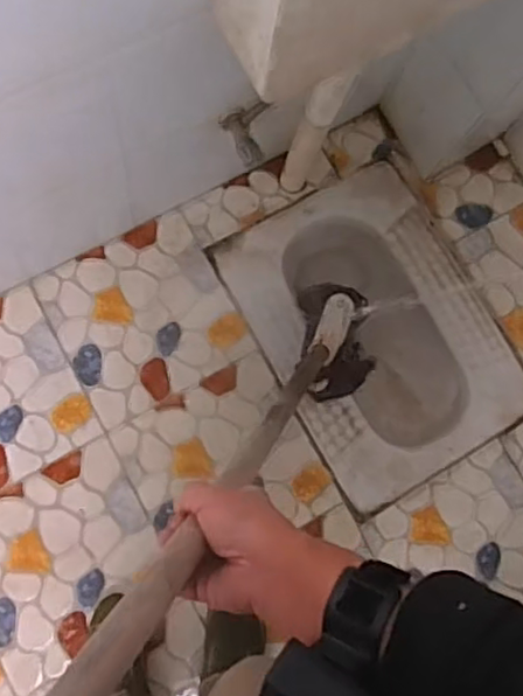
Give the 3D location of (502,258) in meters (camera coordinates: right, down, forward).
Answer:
(0.462, -0.176, 1.404)

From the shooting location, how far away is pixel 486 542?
4.347 ft

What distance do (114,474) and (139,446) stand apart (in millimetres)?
60

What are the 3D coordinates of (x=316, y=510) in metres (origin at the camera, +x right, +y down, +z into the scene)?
(0.096, 0.273, 1.307)

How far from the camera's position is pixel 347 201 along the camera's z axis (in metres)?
1.422

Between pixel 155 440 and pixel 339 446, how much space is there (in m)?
0.322

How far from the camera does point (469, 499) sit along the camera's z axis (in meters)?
1.336

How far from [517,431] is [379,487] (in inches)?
10.95

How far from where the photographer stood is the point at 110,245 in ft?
4.340

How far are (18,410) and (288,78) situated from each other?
0.778 m

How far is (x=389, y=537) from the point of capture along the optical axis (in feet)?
4.277

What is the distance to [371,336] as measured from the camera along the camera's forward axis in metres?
1.450

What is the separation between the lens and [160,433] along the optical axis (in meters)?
1.289

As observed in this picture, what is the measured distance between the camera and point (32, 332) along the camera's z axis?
4.215 ft

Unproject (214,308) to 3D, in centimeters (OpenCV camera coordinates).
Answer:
(-8.5, -7.6, 133.4)

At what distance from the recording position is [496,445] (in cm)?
136.4
